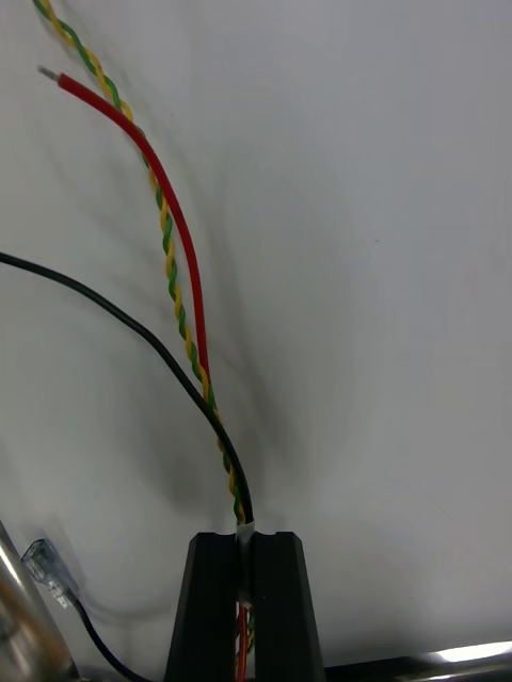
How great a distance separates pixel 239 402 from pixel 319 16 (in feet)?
0.270

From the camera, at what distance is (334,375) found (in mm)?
102

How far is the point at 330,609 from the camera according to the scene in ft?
0.414

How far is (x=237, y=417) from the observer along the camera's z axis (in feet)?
0.348

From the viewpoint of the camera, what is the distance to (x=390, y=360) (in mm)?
100

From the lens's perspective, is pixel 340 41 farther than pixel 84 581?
No

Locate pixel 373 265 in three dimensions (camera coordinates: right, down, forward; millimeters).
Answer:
(28, -17, 93)

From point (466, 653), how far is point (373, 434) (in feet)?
0.279

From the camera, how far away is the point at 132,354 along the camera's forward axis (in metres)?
0.101

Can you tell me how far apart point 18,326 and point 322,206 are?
0.248ft

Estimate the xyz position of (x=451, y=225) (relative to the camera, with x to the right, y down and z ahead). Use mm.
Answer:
(44, -25, 90)

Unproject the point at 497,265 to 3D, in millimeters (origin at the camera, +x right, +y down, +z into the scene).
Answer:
(56, -17, 93)

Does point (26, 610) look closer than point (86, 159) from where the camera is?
No

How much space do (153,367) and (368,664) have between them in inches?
4.69

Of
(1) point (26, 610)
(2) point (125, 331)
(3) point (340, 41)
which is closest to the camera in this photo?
(3) point (340, 41)

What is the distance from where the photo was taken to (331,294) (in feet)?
0.313

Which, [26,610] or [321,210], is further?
[26,610]

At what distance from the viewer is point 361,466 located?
0.360ft

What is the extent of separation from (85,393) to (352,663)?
12.1 cm

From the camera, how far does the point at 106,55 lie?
8.1cm

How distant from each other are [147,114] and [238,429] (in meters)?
0.074

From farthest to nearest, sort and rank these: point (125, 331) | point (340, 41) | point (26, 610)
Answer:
1. point (26, 610)
2. point (125, 331)
3. point (340, 41)

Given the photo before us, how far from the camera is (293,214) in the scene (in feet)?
0.295
